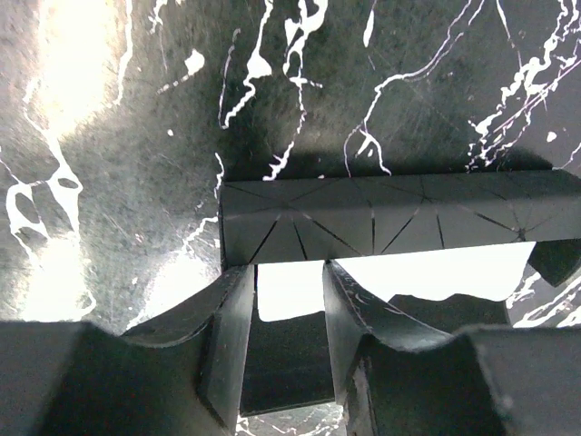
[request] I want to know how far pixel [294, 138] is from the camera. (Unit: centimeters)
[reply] 13.7
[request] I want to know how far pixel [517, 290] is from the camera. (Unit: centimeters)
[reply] 22.1
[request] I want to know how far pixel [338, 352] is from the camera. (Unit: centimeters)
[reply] 10.7
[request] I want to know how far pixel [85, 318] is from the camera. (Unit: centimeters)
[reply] 17.0
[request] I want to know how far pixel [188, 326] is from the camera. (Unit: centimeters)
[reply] 7.8
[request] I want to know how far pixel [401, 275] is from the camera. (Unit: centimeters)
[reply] 17.6
